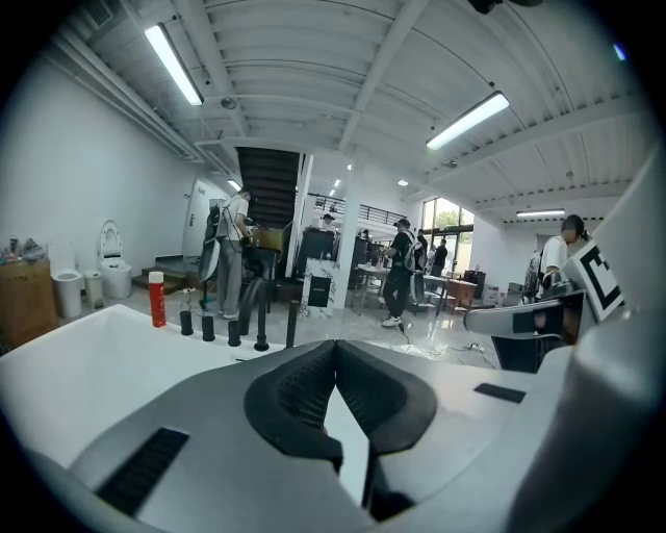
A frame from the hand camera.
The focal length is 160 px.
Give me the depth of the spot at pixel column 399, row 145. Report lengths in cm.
I'd estimate 332.8cm.
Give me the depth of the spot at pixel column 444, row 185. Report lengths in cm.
I'd estimate 445.3cm.
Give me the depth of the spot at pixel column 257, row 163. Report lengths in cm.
I'd estimate 415.0cm.
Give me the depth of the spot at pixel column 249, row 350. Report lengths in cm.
I'd estimate 76.3cm.
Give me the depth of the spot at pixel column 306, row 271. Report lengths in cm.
I'd estimate 302.3cm.
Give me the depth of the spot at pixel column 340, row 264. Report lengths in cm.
I'd estimate 390.7cm.
